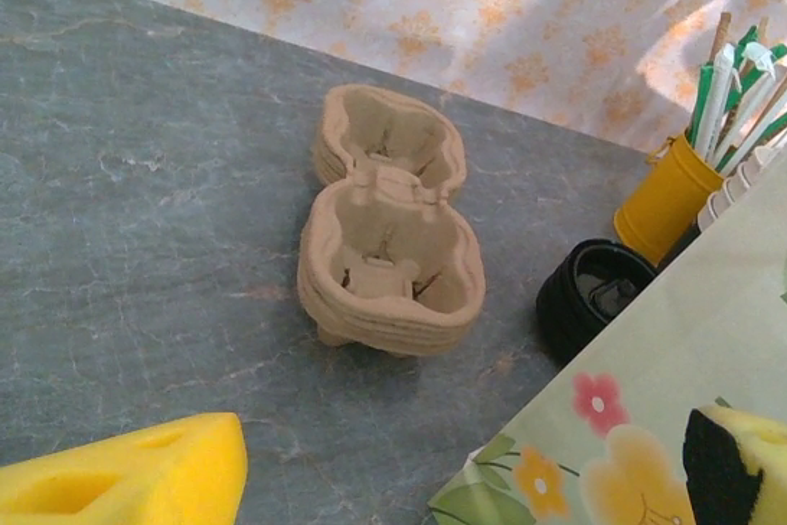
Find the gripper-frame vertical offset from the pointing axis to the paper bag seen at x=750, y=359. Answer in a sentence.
The TCP, moving up or down in the gripper's own frame to center on the paper bag seen at x=750, y=359, needs to go 2.8 cm down.
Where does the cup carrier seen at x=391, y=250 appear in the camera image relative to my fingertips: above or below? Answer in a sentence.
In the camera image, the cup carrier seen at x=391, y=250 is above the fingertips.
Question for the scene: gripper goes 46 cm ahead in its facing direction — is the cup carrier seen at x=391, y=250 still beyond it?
no
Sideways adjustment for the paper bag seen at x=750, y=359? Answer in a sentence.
The side offset from the fingertips to the paper bag seen at x=750, y=359 works out to 8.0 cm right.
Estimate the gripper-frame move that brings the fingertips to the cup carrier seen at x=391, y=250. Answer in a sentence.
The TCP reaches the cup carrier seen at x=391, y=250 after a tool-frame translation of 4.6 cm left, 10.2 cm down and 25.8 cm forward.
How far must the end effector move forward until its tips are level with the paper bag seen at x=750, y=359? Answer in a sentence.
To be level with the paper bag seen at x=750, y=359, the gripper must still advance 5.6 cm.
